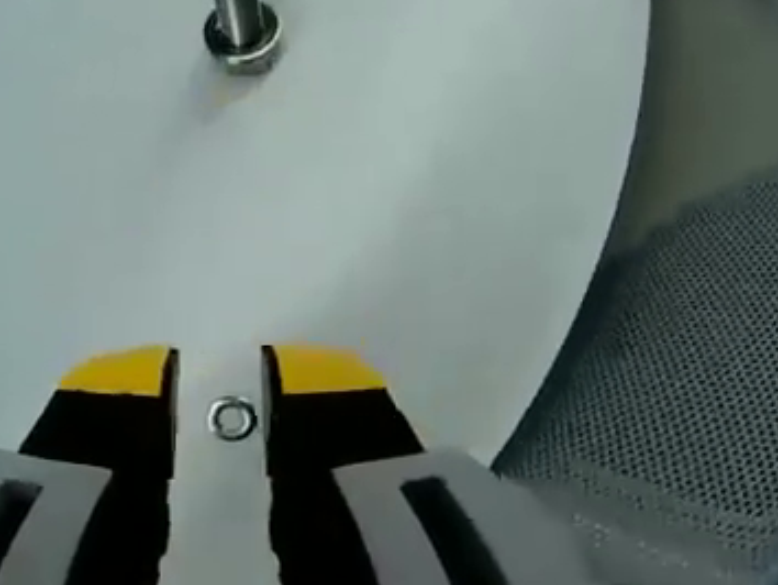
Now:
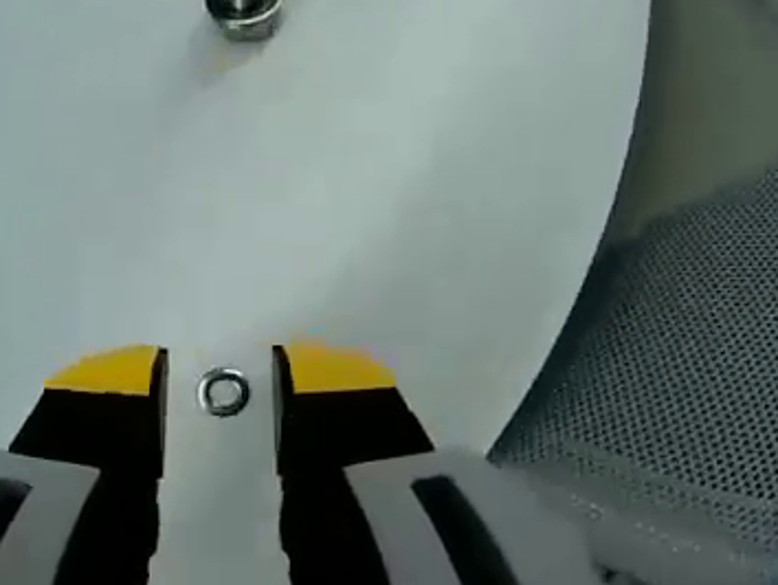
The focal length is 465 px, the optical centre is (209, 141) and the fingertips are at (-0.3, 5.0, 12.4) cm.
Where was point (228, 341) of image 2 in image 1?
[230, 352]
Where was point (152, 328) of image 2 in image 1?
[159, 337]
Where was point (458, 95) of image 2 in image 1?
[456, 114]
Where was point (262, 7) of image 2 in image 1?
[261, 42]
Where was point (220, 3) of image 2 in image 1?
[219, 39]
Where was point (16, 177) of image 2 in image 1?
[22, 208]
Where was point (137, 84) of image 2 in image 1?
[139, 120]
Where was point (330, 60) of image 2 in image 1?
[329, 89]
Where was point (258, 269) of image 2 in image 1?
[260, 290]
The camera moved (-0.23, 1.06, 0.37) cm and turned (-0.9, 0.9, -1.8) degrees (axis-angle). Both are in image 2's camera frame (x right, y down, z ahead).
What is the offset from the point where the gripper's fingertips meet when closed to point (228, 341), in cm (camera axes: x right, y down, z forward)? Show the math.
Match in image 1: (230, 352)
Lens distortion: too large to triangulate
Depth by eye ≈ 16.8 cm
Right of the camera ≈ 0.8 cm
Down from the camera ≈ 7.7 cm
Offset = (right, down, depth) - fingertips = (0.8, 7.7, 16.8) - (-0.3, 5.0, 12.4) = (1.1, 2.7, 4.4) cm
Between the fingers? no
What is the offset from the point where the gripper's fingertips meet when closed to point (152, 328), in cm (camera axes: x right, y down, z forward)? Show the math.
Match in image 1: (159, 337)
Lens distortion: too large to triangulate
Depth by eye ≈ 17.4 cm
Right of the camera ≈ -2.3 cm
Down from the camera ≈ 7.5 cm
Offset = (right, down, depth) - fingertips = (-2.3, 7.5, 17.4) - (-0.3, 5.0, 12.4) = (-2.0, 2.5, 5.0) cm
Between the fingers? no
